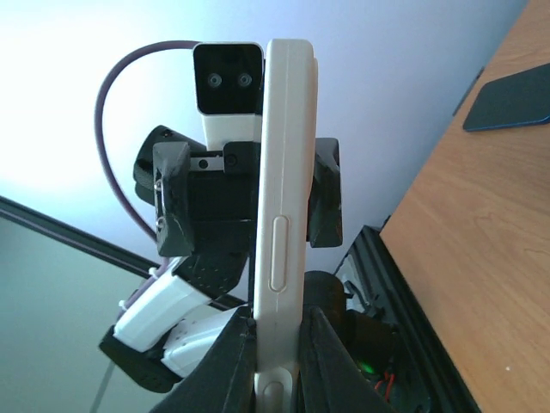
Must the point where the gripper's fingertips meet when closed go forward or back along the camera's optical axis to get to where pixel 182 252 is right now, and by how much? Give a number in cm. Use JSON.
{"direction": "forward", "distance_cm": 9.2}

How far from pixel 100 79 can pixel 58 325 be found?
0.70 m

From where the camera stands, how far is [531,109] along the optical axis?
0.35 m

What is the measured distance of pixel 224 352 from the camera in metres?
0.07

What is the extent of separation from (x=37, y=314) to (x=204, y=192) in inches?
37.97

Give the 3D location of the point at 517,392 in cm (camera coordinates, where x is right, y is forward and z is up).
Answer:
(18.0, 24.6, -13.9)

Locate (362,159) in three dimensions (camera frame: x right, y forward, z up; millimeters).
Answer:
(165, 632, 85)

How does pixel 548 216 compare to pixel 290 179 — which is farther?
pixel 548 216

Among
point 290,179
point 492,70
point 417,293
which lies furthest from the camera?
point 492,70

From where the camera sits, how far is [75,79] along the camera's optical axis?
611mm

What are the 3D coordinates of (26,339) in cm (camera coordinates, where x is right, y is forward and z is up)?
(-70.0, 93.7, -37.9)

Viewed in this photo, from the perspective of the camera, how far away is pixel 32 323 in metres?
0.92

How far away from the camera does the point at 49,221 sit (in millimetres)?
717

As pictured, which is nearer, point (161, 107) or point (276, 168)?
point (276, 168)

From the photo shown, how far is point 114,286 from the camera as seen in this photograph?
2.817 feet

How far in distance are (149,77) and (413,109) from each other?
1.562 feet

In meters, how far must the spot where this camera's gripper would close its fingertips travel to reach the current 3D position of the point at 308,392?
0.04

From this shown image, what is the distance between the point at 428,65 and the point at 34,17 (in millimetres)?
681

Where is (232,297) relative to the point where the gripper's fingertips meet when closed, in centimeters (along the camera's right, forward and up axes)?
(-8.8, 59.8, -15.8)

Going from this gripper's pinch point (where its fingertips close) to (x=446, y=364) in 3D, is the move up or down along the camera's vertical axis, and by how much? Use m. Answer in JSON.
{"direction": "down", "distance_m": 0.121}

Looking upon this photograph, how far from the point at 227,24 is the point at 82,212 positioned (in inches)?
19.06

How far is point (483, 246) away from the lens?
342mm

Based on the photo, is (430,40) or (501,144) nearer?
(501,144)

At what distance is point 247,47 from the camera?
20.1 centimetres

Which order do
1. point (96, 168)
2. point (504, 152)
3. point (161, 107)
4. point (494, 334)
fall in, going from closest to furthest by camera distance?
point (494, 334) → point (504, 152) → point (161, 107) → point (96, 168)

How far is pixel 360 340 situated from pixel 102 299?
0.75 m

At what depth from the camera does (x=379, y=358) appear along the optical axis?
0.37m
